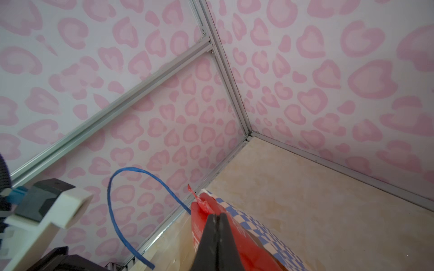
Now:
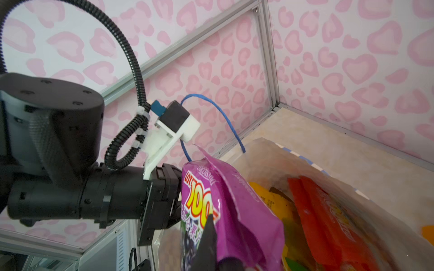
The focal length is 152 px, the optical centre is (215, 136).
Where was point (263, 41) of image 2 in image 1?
[224, 77]
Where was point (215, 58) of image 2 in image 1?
[176, 99]
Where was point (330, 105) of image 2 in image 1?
[297, 134]
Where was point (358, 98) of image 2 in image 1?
[319, 127]
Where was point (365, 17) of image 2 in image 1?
[305, 56]
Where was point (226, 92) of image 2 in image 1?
[195, 129]
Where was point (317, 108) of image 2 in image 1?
[286, 136]
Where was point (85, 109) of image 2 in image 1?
moved
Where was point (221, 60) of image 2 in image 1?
[183, 100]
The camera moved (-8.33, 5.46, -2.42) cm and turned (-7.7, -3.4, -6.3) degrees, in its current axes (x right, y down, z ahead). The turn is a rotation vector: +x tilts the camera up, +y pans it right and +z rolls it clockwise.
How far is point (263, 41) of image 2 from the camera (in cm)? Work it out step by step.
In image 1: (224, 77)
Lens distortion: small, but non-square pixels can throw off triangulation
Depth ≈ 56.3 cm
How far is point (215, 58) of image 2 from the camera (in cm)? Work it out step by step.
In image 1: (176, 99)
Lens distortion: small, but non-square pixels can throw off triangulation
Depth ≈ 53.1 cm
